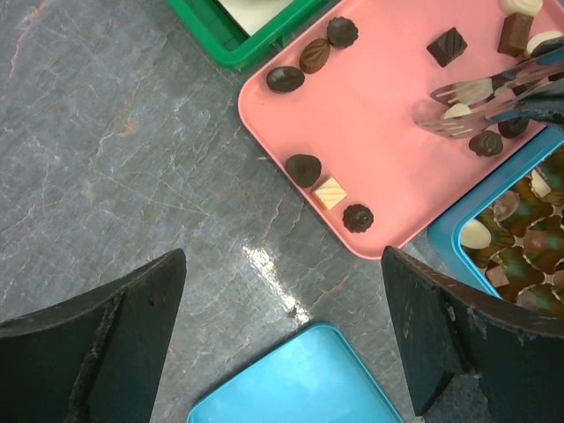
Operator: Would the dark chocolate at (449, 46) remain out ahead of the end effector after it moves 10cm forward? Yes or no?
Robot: yes
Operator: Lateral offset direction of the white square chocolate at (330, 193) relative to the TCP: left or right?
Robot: right
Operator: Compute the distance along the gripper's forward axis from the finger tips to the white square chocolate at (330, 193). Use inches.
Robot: roughly 5.7in
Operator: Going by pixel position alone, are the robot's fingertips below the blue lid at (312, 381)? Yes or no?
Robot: no
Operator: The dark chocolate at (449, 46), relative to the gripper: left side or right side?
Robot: right
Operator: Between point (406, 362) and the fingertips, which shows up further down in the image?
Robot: point (406, 362)
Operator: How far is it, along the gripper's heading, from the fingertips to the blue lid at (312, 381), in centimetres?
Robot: roughly 1.1cm
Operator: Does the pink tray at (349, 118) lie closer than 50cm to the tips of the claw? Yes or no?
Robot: yes
